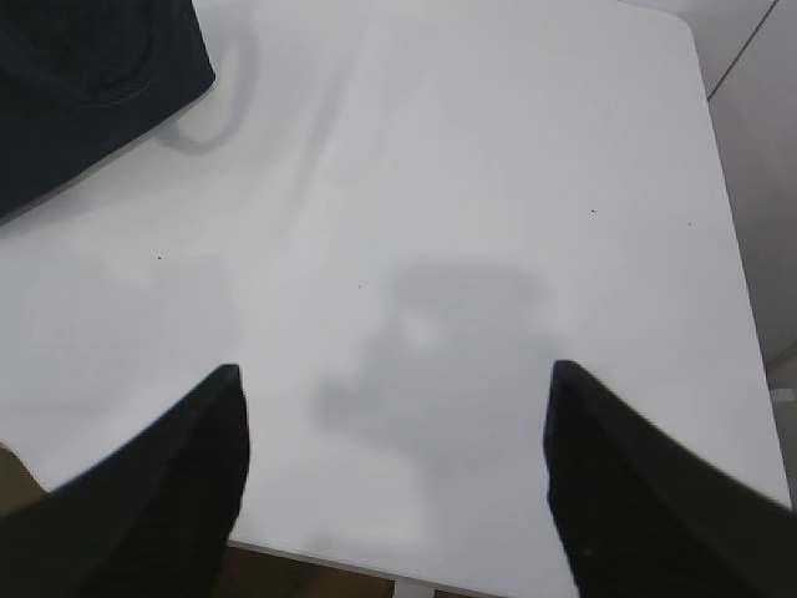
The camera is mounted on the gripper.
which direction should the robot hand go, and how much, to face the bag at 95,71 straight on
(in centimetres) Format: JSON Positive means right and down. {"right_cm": -16.3, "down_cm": -3.5}
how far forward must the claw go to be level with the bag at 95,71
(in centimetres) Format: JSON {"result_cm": 26.6}
